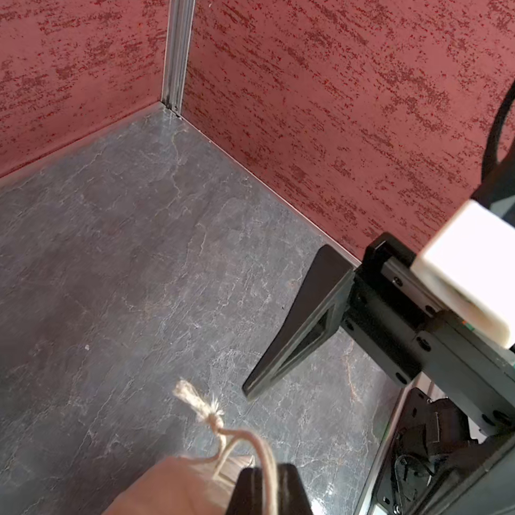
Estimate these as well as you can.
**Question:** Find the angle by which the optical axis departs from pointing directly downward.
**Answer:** ~39 deg.

